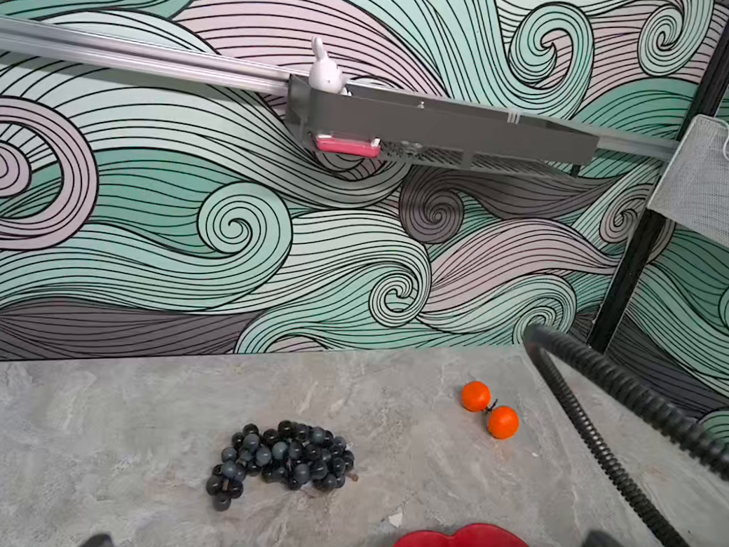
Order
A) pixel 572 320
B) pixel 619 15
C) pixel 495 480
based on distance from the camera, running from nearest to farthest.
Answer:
pixel 495 480 < pixel 619 15 < pixel 572 320

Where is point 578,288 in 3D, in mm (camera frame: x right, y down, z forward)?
(431, 30, 971)

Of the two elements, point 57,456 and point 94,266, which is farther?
point 94,266

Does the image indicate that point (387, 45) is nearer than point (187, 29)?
No

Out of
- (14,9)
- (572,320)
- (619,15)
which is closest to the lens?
(14,9)

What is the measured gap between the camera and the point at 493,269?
88.0 centimetres

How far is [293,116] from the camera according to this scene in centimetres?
57.0

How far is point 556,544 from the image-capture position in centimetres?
54.2

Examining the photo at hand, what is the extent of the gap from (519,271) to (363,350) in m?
0.33

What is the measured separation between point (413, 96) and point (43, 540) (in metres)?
0.62

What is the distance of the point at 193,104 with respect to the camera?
0.60 metres

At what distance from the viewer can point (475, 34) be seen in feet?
2.22

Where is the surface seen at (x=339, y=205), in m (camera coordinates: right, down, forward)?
(-0.040, -0.097, 0.726)

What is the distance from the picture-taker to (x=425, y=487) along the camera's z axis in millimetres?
576

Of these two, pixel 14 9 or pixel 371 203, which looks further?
pixel 371 203

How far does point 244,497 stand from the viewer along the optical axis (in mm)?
509

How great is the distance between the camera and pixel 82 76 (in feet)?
1.79

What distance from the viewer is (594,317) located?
102.1 cm

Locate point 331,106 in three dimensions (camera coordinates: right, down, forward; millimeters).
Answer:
(-36, -164, 501)

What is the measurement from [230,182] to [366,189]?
204 mm

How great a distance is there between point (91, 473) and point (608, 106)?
2.918 ft

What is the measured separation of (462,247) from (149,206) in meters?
0.51

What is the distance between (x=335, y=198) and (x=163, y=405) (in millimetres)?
362
